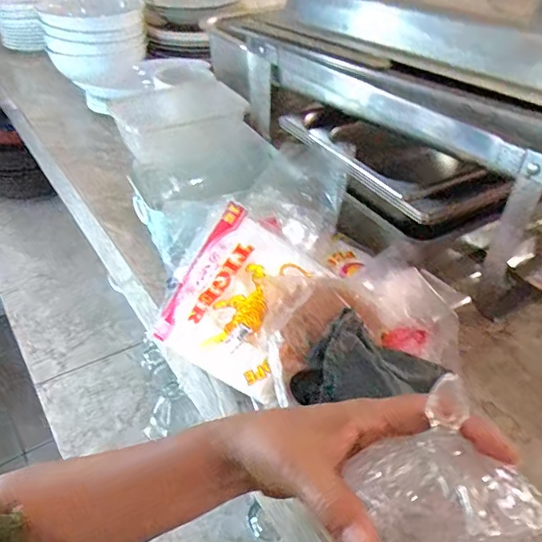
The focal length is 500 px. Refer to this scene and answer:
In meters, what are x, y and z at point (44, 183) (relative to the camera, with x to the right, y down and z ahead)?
(-0.546, -0.209, 1.197)

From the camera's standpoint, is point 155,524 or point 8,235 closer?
point 155,524

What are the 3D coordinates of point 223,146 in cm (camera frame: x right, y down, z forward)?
(-6.3, -16.5, 67.8)

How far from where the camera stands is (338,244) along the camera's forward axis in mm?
565

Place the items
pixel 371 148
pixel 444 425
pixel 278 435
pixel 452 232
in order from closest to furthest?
1. pixel 444 425
2. pixel 278 435
3. pixel 452 232
4. pixel 371 148

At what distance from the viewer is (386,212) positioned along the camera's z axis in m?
0.567

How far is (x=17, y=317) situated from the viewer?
3.055 feet

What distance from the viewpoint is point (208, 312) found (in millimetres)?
470

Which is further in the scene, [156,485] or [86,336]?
[86,336]

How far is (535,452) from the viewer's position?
415mm

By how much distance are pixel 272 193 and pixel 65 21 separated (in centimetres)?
62.7

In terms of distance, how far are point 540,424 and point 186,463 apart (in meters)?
0.315

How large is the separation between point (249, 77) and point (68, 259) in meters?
0.552

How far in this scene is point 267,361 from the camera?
17.13 inches

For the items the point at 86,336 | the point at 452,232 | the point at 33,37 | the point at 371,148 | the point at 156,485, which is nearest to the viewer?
the point at 156,485

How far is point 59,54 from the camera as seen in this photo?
1.005m

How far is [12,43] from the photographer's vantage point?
1.114 meters

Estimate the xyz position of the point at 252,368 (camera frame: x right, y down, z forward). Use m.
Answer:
(-0.016, 0.086, 0.436)

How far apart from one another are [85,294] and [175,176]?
0.436m

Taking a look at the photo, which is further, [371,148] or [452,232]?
[371,148]

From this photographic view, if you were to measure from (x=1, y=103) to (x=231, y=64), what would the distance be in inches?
33.11

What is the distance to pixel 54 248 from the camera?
42.86 inches

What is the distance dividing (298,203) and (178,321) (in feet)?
0.637
